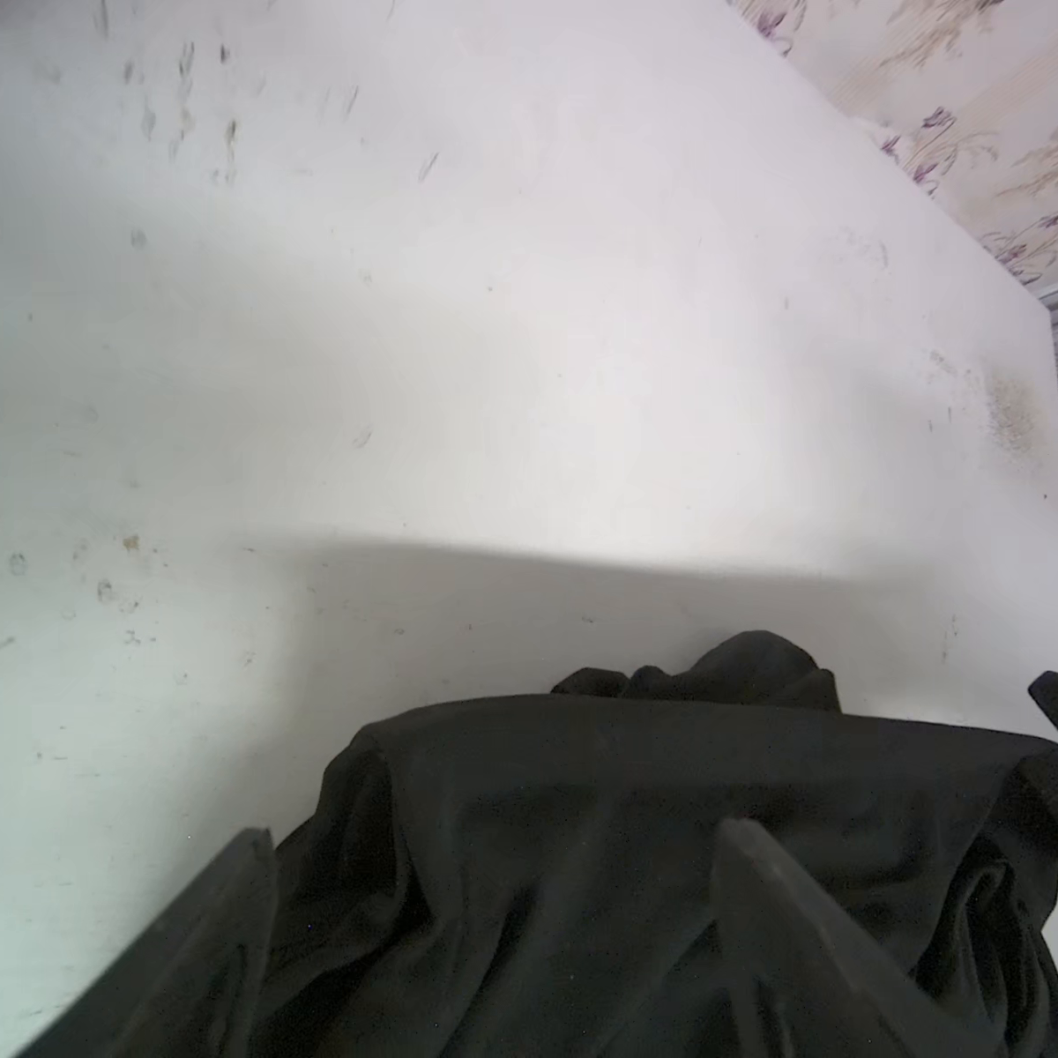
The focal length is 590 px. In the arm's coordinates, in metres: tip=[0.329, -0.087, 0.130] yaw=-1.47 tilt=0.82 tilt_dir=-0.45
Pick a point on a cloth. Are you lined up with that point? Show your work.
Cloth: pixel (549, 887)
Going straight down, the gripper lands at: (314, 753)
Error right in the picture ≈ 0.049 m
Error up in the picture ≈ -0.028 m
Picture right, in the arm's axes = (cos(yaw), sin(yaw)) = (cos(-1.47), sin(-1.47)) = (0.101, -0.995)
Picture up, in the arm's axes = (-sin(yaw), cos(yaw)) = (0.995, 0.101)
Move = error right × picture right + error up × picture up = 0.049 × (0.101, -0.995) + (-0.028) × (0.995, 0.101) = (-0.023, -0.052) m
Goal = tip + move = (0.329, -0.087) + (-0.023, -0.052) = (0.306, -0.139) m
Length of the move = √((-0.023)² + (-0.052)²) = 0.057 m
Lined up (within 0.02 m)? 0.057 ≥ 0.02, so no
